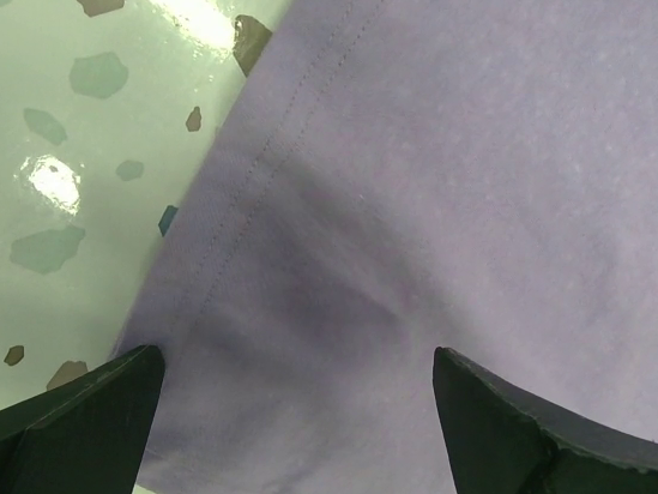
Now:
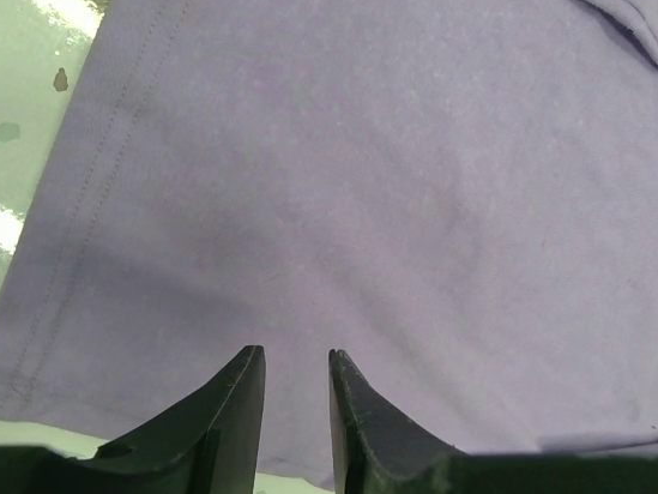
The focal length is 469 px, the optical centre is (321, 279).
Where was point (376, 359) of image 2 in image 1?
hidden
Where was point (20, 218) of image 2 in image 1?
[140, 270]
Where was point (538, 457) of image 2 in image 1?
on the gripper
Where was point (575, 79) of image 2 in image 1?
out of view
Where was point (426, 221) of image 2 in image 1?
[565, 309]
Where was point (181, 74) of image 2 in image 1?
[329, 131]
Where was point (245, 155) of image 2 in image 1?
[382, 223]
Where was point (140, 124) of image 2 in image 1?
[277, 181]
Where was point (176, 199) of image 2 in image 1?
[301, 264]
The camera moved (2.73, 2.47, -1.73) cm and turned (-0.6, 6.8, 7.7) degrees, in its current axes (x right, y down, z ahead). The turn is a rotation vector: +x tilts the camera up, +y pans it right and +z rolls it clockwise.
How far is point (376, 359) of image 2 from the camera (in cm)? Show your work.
Match in image 1: hidden, so can't triangulate
Depth by eye: about 22.0 cm
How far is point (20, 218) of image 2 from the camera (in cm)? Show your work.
Match in image 1: (140, 270)
Lens distortion: small
With the camera's turn undone = (140, 270) rotated by (0.6, -6.8, -7.7) degrees = (73, 294)
Parallax in y = 294 - 218 = 76 px
Pixels from centre = 294 - 279 = 15 px
Depth = (focal length * move down - pixels from centre * move ahead) / parallax = (469 * 2.47 - 15 * (-1.73)) / 76 = (1158.43 - (-25.95)) / 76 = 1184.38 / 76 = 15.6 cm
